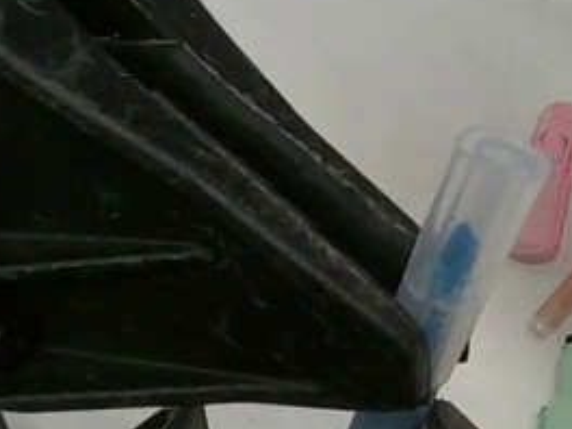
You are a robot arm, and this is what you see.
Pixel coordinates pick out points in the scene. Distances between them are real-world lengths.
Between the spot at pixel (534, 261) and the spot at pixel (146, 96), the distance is 31.1 cm.
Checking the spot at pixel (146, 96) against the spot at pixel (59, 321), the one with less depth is the spot at pixel (146, 96).
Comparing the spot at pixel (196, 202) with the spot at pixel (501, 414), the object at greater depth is the spot at pixel (501, 414).
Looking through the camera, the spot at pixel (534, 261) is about 40.0 cm away.
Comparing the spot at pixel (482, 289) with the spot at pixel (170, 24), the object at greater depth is the spot at pixel (170, 24).
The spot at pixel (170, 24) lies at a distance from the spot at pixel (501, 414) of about 28.7 cm.
